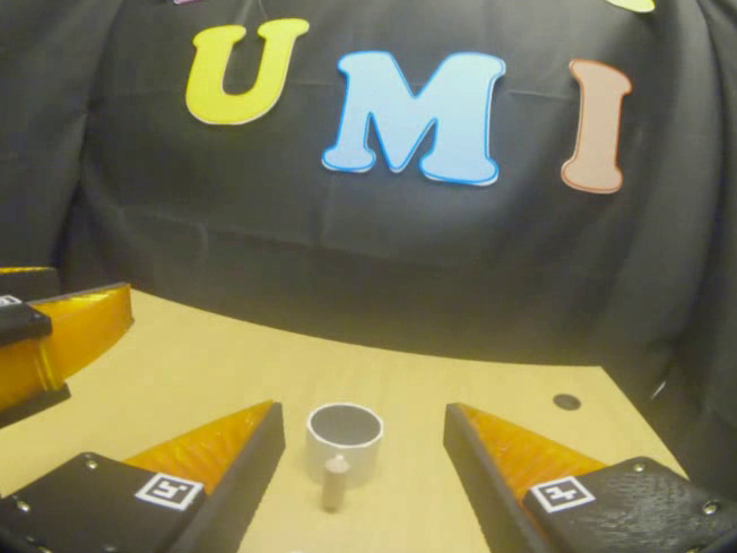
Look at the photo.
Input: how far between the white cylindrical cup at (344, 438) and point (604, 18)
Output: Around 101.6 cm.
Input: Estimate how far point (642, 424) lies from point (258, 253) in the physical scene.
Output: Around 83.6 cm.
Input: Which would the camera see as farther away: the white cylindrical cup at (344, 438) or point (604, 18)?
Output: Point (604, 18).
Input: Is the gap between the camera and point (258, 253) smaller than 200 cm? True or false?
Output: True.
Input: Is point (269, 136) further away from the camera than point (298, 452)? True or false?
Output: True.
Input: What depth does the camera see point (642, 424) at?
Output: Around 41.1 cm.
